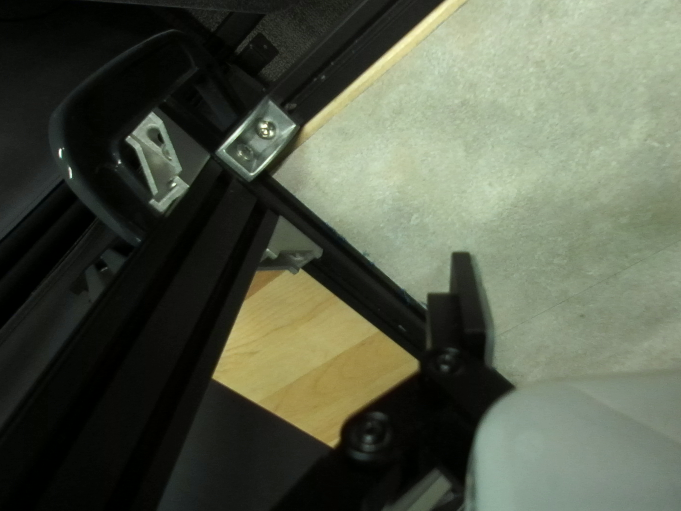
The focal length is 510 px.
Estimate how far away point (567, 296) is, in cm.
29.8
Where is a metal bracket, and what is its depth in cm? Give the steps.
Pixel: (264, 132)
Endpoints: (232, 167), (284, 112)
Apparent span = sqrt((284 - 232)**2 + (167 - 112)**2) = 76 px
Real span ~ 3.4 cm
Distance = focal length * real span / apparent span = 510 * 3.4 / 76 = 22.8 cm
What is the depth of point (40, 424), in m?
0.122
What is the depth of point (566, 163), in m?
0.244
